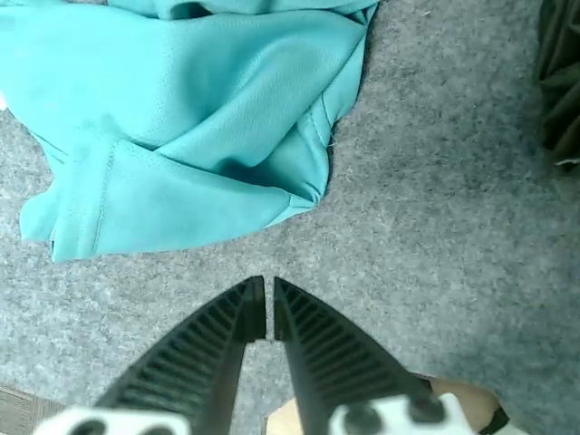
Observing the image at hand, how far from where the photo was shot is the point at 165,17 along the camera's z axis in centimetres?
13.3

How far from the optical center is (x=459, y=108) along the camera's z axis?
17.4cm

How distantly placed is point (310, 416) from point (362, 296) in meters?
0.105

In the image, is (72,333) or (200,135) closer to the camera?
(200,135)

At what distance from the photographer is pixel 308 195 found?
17.5 cm

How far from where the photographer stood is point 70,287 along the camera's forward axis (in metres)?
0.198

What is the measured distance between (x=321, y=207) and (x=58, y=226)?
0.339 feet

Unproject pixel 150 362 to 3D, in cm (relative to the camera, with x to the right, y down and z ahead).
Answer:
(-2.9, 3.3, 9.3)

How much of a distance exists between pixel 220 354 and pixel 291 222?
0.094 meters

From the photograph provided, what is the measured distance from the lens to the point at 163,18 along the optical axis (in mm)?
133

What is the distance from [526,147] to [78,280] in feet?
0.687

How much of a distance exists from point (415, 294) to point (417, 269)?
0.038 ft

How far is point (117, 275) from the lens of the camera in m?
0.195

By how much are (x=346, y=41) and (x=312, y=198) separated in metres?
0.063

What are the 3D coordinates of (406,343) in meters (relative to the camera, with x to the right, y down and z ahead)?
(0.057, 0.060, 0.190)

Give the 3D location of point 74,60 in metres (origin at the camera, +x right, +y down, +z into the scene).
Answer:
(-0.074, -0.054, 0.147)

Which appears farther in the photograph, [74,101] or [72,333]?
[72,333]

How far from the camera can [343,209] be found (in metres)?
0.182

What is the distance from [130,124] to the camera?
139mm

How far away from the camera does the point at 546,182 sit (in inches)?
6.92
